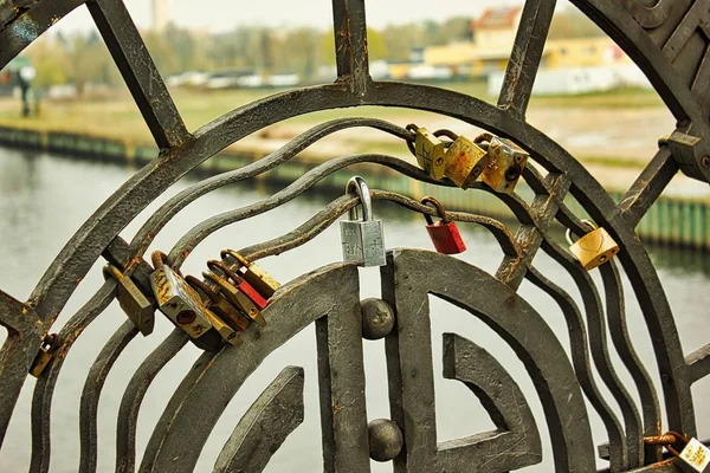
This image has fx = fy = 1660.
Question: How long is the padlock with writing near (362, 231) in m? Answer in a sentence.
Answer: End to end, the padlock with writing near (362, 231) spans about 0.07m.

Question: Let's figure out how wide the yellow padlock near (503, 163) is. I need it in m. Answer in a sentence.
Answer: The real width of the yellow padlock near (503, 163) is roughly 0.04m.

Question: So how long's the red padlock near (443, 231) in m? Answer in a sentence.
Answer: The longest side of the red padlock near (443, 231) is approximately 0.05m.

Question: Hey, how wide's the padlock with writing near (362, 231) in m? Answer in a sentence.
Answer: To fit around the padlock with writing near (362, 231), the fingers should spread 0.03m.

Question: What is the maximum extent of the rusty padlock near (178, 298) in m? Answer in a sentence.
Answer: Taking its longest dimension, the rusty padlock near (178, 298) measures about 0.07m.

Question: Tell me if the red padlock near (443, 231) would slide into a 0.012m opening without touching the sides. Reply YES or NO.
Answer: NO.

